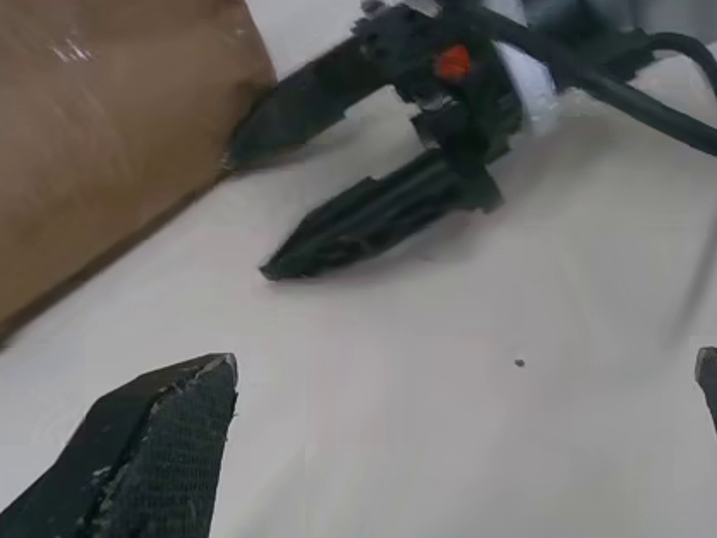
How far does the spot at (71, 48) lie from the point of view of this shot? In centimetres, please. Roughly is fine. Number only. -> 23
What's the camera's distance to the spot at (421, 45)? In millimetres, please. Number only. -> 225
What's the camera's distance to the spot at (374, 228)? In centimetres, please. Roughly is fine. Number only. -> 24
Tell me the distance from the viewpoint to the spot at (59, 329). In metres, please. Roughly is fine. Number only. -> 0.26
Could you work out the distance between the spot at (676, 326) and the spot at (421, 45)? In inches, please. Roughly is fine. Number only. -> 5
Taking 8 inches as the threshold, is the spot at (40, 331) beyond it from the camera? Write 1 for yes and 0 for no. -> 1
